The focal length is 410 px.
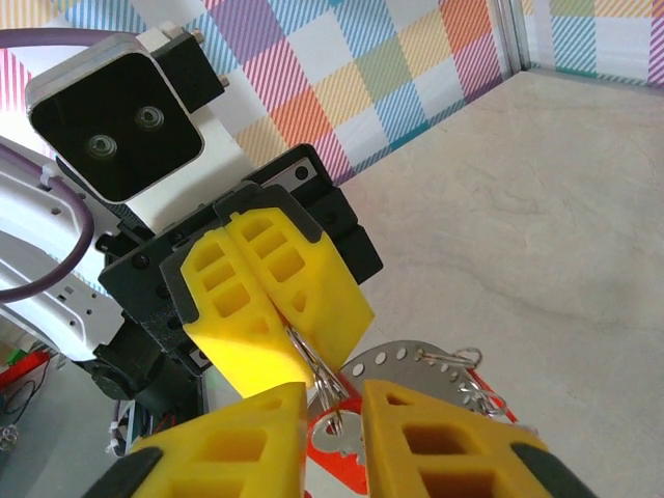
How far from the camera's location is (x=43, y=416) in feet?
2.139

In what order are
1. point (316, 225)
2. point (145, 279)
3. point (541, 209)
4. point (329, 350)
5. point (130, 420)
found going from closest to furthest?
point (329, 350), point (316, 225), point (145, 279), point (541, 209), point (130, 420)

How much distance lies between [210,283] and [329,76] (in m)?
0.656

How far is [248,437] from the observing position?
0.236ft

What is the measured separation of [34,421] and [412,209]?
2.262ft

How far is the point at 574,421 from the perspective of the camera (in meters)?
0.315

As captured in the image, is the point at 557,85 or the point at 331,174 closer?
the point at 557,85

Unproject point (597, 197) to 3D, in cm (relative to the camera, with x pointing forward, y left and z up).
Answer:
(45.9, -30.7, 6.0)

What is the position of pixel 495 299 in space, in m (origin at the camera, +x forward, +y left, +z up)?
(0.426, -0.176, -0.051)

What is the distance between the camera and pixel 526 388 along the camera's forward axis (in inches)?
13.74

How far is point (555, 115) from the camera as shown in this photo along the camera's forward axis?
1.983 feet

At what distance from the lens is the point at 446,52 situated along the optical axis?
749 mm

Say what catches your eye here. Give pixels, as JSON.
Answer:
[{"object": "perforated silver plate", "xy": [410, 358]}]

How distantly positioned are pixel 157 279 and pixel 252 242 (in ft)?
0.171

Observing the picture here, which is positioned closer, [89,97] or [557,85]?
[89,97]

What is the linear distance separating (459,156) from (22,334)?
3.080 feet

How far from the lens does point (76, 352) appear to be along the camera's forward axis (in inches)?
16.28

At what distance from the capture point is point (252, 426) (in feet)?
0.234
